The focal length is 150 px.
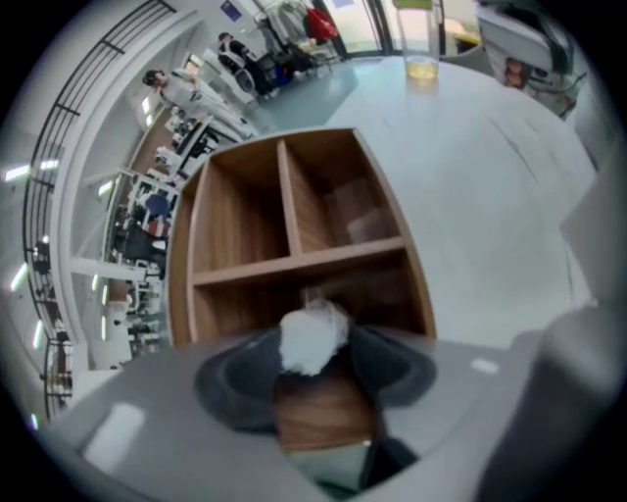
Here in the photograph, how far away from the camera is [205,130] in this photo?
92.7 cm

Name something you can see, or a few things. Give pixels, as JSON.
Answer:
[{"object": "white fluffy wad", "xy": [312, 338]}]
